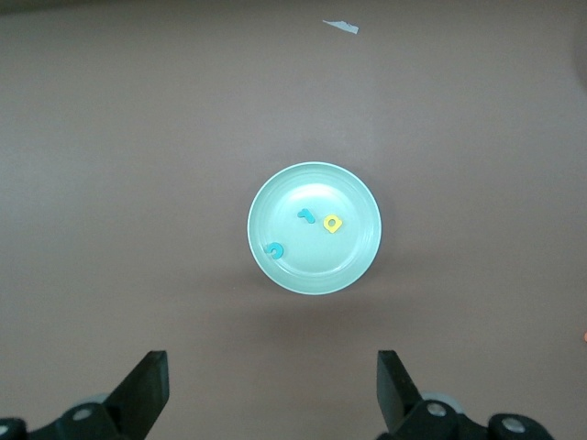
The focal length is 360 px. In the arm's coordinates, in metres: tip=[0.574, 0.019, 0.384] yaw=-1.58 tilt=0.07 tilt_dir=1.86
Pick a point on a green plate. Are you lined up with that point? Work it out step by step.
Green plate: at (315, 219)
Where the gripper would land: (306, 237)
Offset right in the picture ≈ 0.013 m
Offset up in the picture ≈ 0.027 m
Picture right, in the arm's axes = (cos(yaw), sin(yaw)) = (cos(-1.58), sin(-1.58)) = (-0.009, -1.000)
Picture up, in the arm's axes = (-sin(yaw), cos(yaw)) = (1.000, -0.009)
Move = offset right × picture right + offset up × picture up = 0.013 × (-0.009, -1.000) + 0.027 × (1.000, -0.009) = (0.027, -0.013) m
Target = tip + move = (0.574, 0.019) + (0.027, -0.013) = (0.601, 0.006) m
Length of the move = √(0.027² + (-0.013)²) = 0.030 m
Lined up (within 0.02 m)? 0.030 ≥ 0.02, so no
